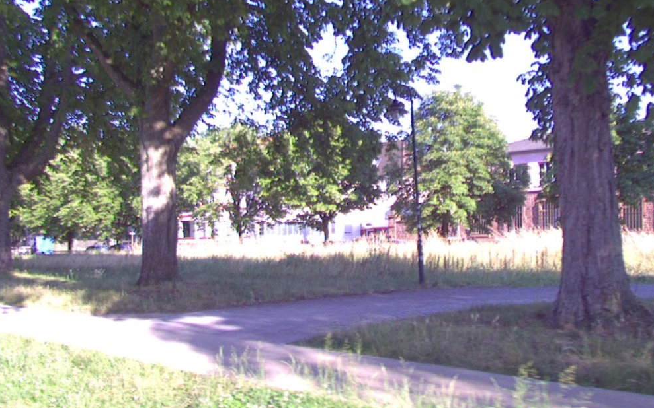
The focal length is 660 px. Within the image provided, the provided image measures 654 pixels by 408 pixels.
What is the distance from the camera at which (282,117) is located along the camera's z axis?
1805 cm

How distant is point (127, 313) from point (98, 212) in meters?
54.0

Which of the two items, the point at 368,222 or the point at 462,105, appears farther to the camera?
the point at 368,222

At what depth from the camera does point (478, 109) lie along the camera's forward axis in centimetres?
3810

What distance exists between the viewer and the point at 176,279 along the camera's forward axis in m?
14.7

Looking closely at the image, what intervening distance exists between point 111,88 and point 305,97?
540 cm

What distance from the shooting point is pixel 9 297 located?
16.0 meters

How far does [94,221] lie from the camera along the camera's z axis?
207 feet

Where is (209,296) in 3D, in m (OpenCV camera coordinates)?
(-2.30, 1.78, 13.17)

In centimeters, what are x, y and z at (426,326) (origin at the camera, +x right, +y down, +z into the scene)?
(130, 155, 844)

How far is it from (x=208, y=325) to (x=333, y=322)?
75.2 inches

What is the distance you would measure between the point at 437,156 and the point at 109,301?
25.9 metres

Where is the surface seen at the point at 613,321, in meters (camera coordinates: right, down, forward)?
(3.27, 1.30, 7.31)

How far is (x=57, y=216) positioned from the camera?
6589cm

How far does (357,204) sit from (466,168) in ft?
29.1

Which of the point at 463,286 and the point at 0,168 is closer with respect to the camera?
the point at 463,286

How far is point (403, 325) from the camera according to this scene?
8491 millimetres

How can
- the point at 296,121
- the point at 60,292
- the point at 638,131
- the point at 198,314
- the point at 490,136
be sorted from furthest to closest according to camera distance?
the point at 490,136
the point at 638,131
the point at 296,121
the point at 60,292
the point at 198,314

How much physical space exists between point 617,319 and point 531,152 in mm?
44149

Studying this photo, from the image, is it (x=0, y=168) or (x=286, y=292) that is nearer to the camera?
(x=286, y=292)

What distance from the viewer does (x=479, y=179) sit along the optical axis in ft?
122

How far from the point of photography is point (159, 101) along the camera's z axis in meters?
14.9

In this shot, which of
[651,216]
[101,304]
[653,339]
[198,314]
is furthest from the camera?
[651,216]
